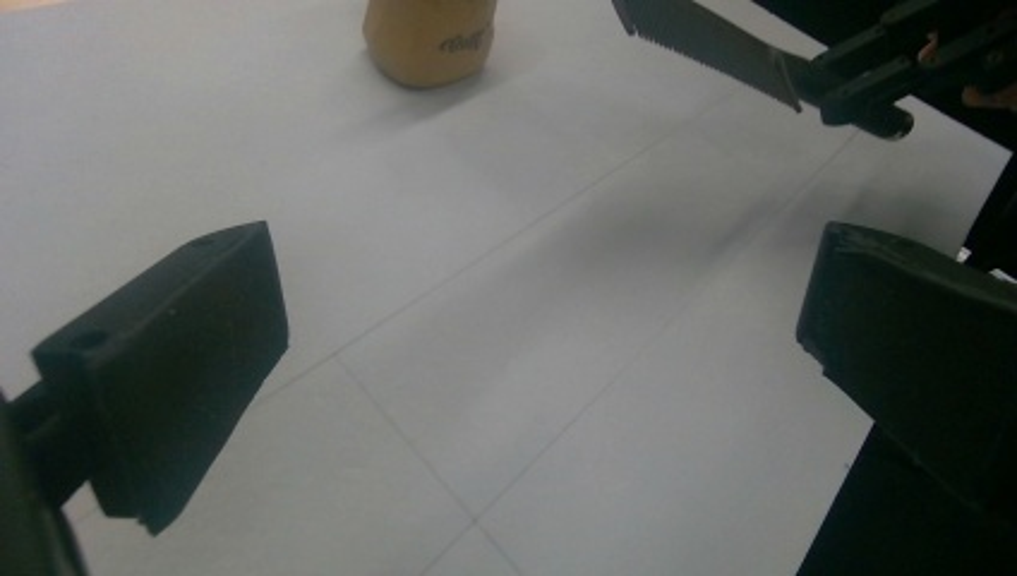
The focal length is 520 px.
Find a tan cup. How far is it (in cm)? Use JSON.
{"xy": [428, 37], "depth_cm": 31.0}
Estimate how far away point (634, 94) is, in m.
0.39
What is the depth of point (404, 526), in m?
0.20
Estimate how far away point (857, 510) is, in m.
0.24
